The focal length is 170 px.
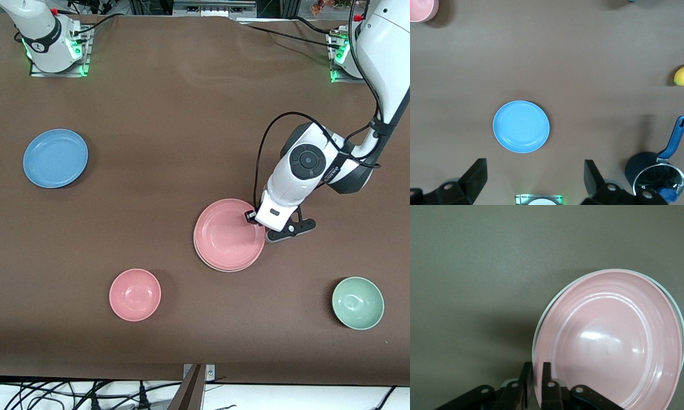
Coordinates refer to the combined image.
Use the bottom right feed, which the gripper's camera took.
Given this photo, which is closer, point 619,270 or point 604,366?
point 619,270

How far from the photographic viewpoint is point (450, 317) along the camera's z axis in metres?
0.198

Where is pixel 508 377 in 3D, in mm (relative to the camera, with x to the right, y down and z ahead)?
(-49, 89, 212)

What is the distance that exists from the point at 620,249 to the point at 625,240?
0.042ft

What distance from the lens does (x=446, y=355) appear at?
20.1 centimetres

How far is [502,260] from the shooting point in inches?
7.85

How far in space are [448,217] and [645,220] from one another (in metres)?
0.240

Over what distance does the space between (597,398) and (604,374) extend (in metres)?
0.112

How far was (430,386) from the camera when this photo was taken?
202 millimetres

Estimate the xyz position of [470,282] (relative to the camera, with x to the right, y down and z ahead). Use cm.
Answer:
(-9.0, -2.9, 19.8)

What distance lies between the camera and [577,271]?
0.693ft

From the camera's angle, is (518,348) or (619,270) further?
(518,348)

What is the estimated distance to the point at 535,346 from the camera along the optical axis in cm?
18.2

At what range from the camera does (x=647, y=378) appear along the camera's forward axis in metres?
0.213

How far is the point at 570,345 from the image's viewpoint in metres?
0.190

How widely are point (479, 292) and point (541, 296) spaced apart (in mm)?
75

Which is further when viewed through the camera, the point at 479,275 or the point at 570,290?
the point at 479,275
